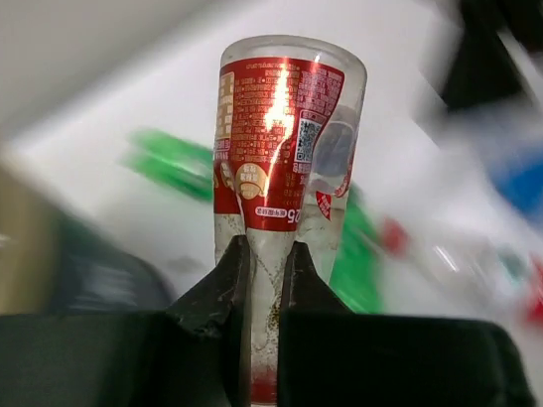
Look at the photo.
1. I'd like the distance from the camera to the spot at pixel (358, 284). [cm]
37.1 cm
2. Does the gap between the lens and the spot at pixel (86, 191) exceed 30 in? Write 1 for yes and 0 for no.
0
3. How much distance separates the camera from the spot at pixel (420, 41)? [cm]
58.6 cm
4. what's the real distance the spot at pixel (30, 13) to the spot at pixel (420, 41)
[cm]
54.5 cm
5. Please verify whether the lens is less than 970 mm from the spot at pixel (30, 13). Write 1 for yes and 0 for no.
1
